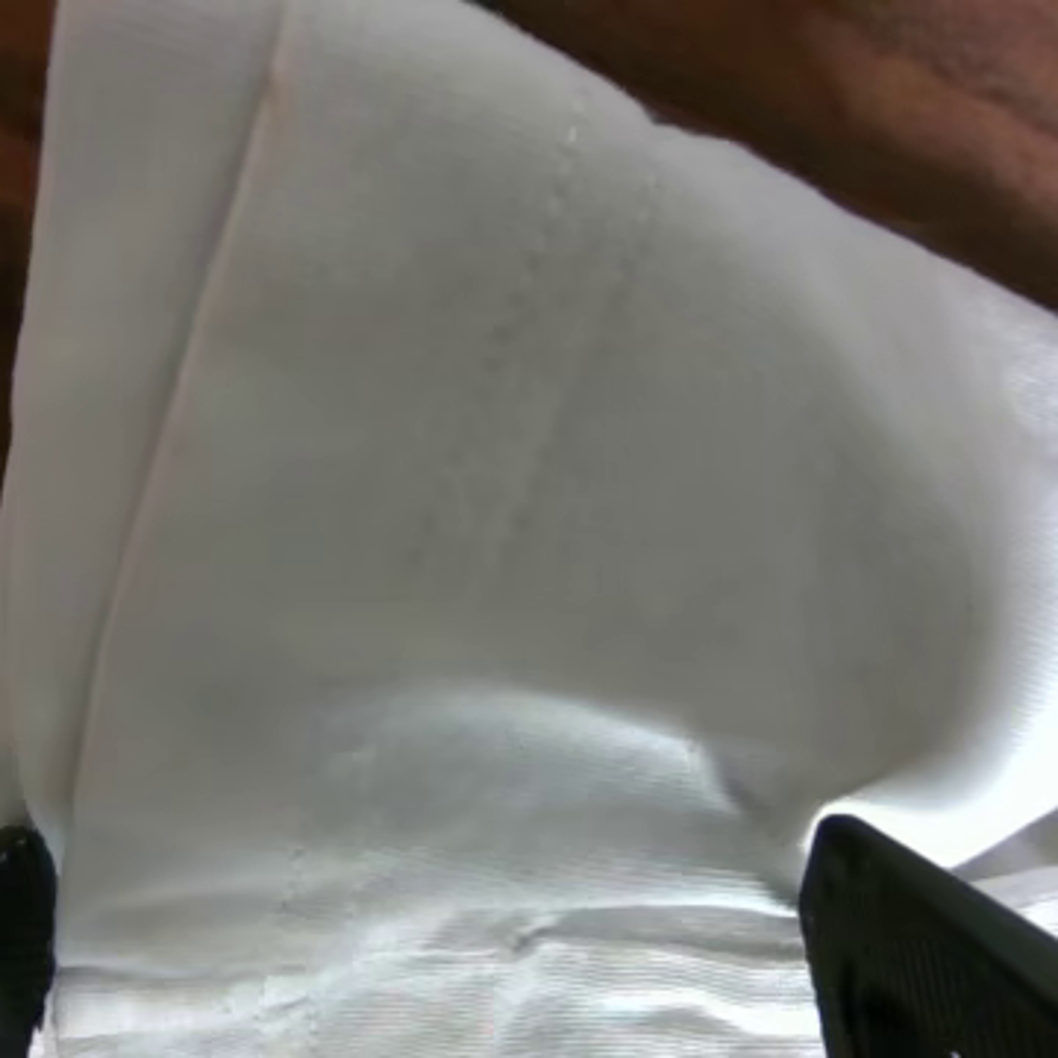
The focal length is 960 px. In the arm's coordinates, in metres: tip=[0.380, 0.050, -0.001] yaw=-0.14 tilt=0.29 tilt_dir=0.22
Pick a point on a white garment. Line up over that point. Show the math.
White garment: pixel (598, 530)
Going straight down, the gripper lands at: (385, 837)
Offset right in the picture: about 0.021 m
Offset up in the picture: about 0.033 m
Picture right, in the arm's axes = (cos(yaw), sin(yaw)) = (cos(-0.14), sin(-0.14)) = (0.990, -0.140)
Picture up, in the arm's axes = (-sin(yaw), cos(yaw)) = (0.140, 0.990)
Move = offset right * picture right + offset up * picture up = 0.021 * (0.990, -0.140) + 0.033 * (0.140, 0.990) = (0.025, 0.030) m
Goal = tip + move = (0.380, 0.050) + (0.025, 0.030) = (0.405, 0.080) m
Distance to move = sqrt(0.025^2 + 0.030^2) = 0.039 m
Lined up to begin with (within 0.02 m)? 0.039 >= 0.02, so no
